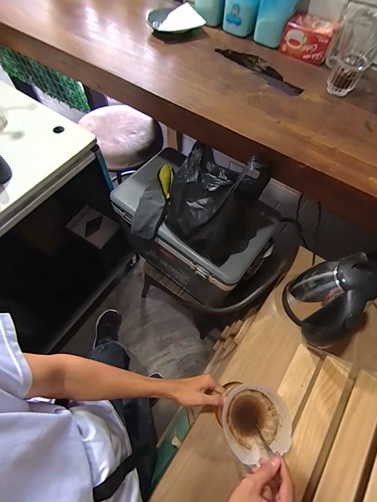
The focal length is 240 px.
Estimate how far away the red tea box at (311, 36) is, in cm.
65.3
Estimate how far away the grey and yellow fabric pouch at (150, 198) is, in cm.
78.4
